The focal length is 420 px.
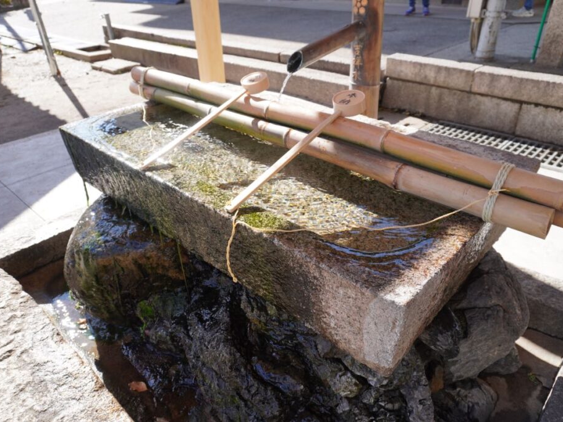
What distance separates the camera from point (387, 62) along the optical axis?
514 centimetres

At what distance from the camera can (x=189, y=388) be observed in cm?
264

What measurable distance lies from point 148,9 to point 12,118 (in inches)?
336

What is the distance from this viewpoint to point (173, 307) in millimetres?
2751

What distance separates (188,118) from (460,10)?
8.74 m

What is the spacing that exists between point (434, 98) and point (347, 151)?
3.39m

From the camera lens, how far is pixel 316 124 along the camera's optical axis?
7.54 ft

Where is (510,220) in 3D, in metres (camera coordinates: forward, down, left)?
(1.64, 0.04, -0.89)

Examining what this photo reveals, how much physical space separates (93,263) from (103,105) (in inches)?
192

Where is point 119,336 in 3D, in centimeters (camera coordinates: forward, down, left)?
(299, 89, 115)

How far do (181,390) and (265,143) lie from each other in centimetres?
163

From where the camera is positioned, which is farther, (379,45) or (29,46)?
(29,46)

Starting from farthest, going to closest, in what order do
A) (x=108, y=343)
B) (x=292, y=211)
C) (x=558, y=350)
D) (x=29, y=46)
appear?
1. (x=29, y=46)
2. (x=108, y=343)
3. (x=558, y=350)
4. (x=292, y=211)

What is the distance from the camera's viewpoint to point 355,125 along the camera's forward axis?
84.5 inches

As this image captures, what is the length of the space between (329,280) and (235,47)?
243 inches

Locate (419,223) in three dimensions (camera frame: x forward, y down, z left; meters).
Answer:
(1.79, 0.06, -0.59)

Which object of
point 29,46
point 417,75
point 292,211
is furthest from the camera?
point 29,46

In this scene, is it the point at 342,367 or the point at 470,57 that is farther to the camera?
the point at 470,57

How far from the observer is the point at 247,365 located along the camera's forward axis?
2277 millimetres

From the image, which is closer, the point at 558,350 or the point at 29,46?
the point at 558,350

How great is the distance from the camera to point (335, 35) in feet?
8.75

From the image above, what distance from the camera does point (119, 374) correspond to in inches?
109

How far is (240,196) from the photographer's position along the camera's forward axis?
1882 millimetres
